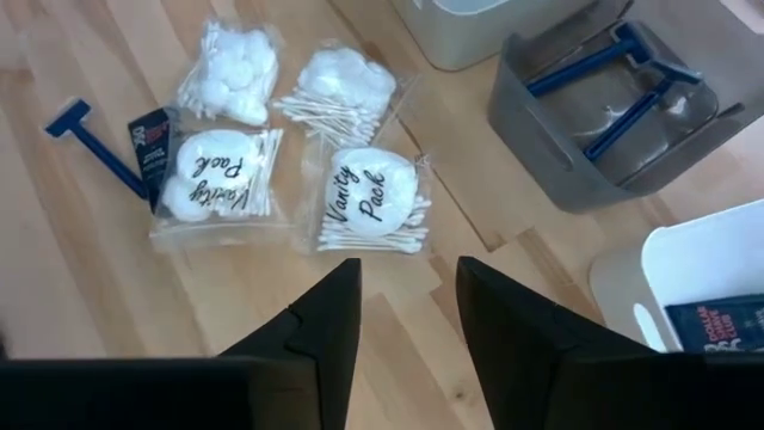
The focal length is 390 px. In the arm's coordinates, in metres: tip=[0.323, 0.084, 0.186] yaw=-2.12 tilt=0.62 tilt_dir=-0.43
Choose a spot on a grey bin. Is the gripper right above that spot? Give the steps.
Grey bin: pixel (615, 114)
Where the gripper would land: (417, 303)
Error right in the picture ≈ 0.173 m
Error up in the picture ≈ 0.156 m
Picture right, in the arm's axes = (cos(yaw), sin(yaw)) = (cos(-2.12), sin(-2.12)) = (-0.522, -0.853)
Picture up, in the arm's axes = (-sin(yaw), cos(yaw)) = (0.853, -0.522)
Move = error right × picture right + error up × picture up = 0.173 × (-0.522, -0.853) + 0.156 × (0.853, -0.522) = (0.043, -0.229) m
Goal = tip + move = (0.323, 0.084) + (0.043, -0.229) = (0.366, -0.145) m
Length of the move = √(0.043² + (-0.229)²) = 0.233 m
Lined up (within 0.02 m)? 0.233 ≥ 0.02, so no
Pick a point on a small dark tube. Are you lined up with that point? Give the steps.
Small dark tube: pixel (149, 137)
Where the gripper would land: (417, 303)
Error right in the picture ≈ -0.224 m
Error up in the picture ≈ 0.136 m
Picture right, in the arm's axes = (cos(yaw), sin(yaw)) = (cos(-2.12), sin(-2.12)) = (-0.522, -0.853)
Picture up, in the arm's axes = (-sin(yaw), cos(yaw)) = (0.853, -0.522)
Move = error right × picture right + error up × picture up = -0.224 × (-0.522, -0.853) + 0.136 × (0.853, -0.522) = (0.233, 0.120) m
Goal = tip + move = (0.323, 0.084) + (0.233, 0.120) = (0.556, 0.204) m
Length of the move = √(0.233² + 0.120²) = 0.262 m
Lined up (within 0.02 m)? 0.262 ≥ 0.02, so no
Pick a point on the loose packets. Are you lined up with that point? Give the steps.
Loose packets: pixel (364, 197)
Where the gripper would land: (417, 303)
Error right in the picture ≈ -0.038 m
Error up in the picture ≈ 0.076 m
Picture right, in the arm's axes = (cos(yaw), sin(yaw)) = (cos(-2.12), sin(-2.12)) = (-0.522, -0.853)
Picture up, in the arm's axes = (-sin(yaw), cos(yaw)) = (0.853, -0.522)
Move = error right × picture right + error up × picture up = -0.038 × (-0.522, -0.853) + 0.076 × (0.853, -0.522) = (0.085, -0.007) m
Goal = tip + move = (0.323, 0.084) + (0.085, -0.007) = (0.408, 0.077) m
Length of the move = √(0.085² + (-0.007)²) = 0.085 m
Lined up (within 0.02 m)? 0.085 ≥ 0.02, so no
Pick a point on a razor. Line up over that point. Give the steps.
Razor: pixel (90, 141)
Where the gripper would land: (417, 303)
Error right in the picture ≈ -0.274 m
Error up in the picture ≈ 0.132 m
Picture right, in the arm's axes = (cos(yaw), sin(yaw)) = (cos(-2.12), sin(-2.12)) = (-0.522, -0.853)
Picture up, in the arm's axes = (-sin(yaw), cos(yaw)) = (0.853, -0.522)
Move = error right × picture right + error up × picture up = -0.274 × (-0.522, -0.853) + 0.132 × (0.853, -0.522) = (0.256, 0.165) m
Goal = tip + move = (0.323, 0.084) + (0.256, 0.165) = (0.579, 0.249) m
Length of the move = √(0.256² + 0.165²) = 0.305 m
Lined up already (within 0.02 m)? 0.305 ≥ 0.02, so no
